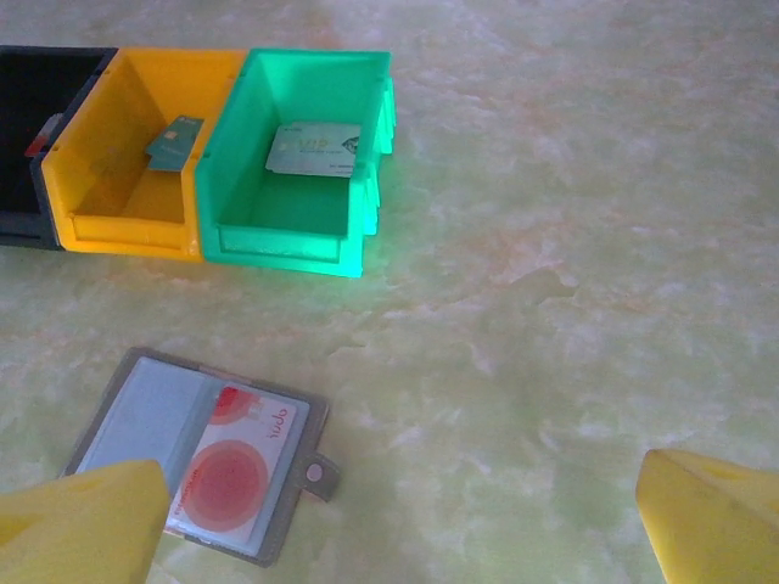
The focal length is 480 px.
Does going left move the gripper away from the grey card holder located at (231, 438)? No.
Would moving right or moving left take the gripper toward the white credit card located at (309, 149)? Left.
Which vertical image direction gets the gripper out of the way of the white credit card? Down.
